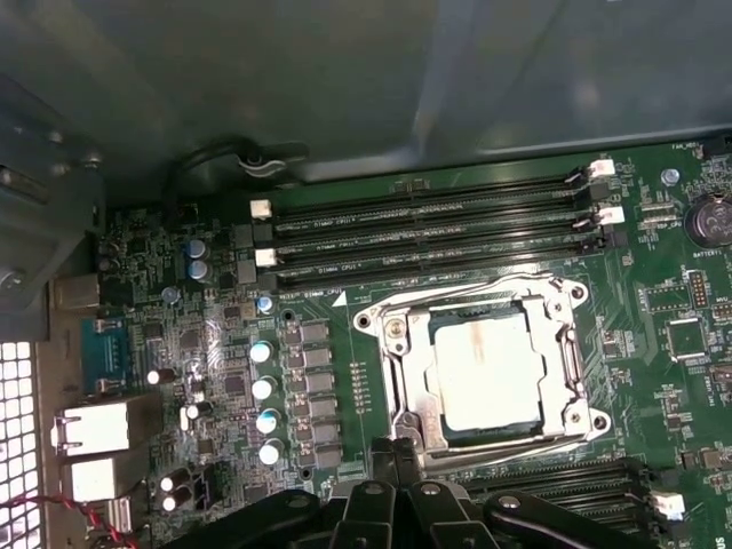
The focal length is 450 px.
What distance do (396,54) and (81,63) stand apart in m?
0.08

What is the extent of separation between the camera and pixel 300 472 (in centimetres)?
18.8

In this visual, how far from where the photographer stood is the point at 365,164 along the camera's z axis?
0.20 meters

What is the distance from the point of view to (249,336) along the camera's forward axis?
0.637ft

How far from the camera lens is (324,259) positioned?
19.5cm

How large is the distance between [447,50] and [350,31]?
28 mm

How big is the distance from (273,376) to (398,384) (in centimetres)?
5.3

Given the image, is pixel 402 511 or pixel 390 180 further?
pixel 390 180

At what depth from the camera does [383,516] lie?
9.4 centimetres

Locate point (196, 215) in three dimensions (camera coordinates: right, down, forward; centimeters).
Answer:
(-7.6, -2.9, 20.0)

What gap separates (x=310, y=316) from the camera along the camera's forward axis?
7.68 inches

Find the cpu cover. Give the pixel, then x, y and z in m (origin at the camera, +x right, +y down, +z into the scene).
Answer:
(395, 372), at (0.012, 0.038, 0.189)

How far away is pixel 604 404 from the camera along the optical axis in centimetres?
19.2

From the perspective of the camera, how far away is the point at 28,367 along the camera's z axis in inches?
6.05

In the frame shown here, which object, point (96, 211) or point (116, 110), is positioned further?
point (96, 211)

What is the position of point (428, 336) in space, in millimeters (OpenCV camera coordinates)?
(26, 24, 188)

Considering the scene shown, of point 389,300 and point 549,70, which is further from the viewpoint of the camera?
point 389,300

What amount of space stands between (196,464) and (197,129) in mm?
134
